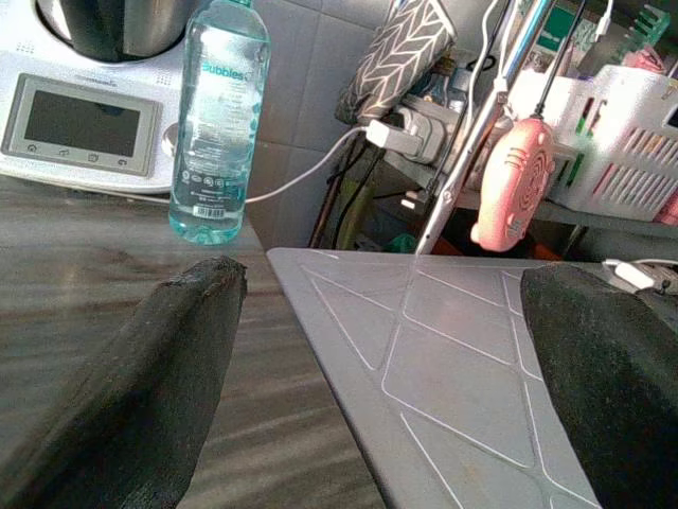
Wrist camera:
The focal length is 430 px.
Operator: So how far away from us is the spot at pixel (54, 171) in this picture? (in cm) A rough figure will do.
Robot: 39 centimetres
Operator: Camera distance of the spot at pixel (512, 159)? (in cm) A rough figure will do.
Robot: 43 centimetres
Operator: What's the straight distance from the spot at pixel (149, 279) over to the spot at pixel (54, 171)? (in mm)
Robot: 167 millimetres
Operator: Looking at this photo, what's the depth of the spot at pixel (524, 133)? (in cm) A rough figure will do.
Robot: 43 centimetres
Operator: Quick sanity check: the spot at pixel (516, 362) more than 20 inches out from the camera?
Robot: no
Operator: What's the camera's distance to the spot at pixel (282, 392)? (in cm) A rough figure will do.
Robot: 25 centimetres
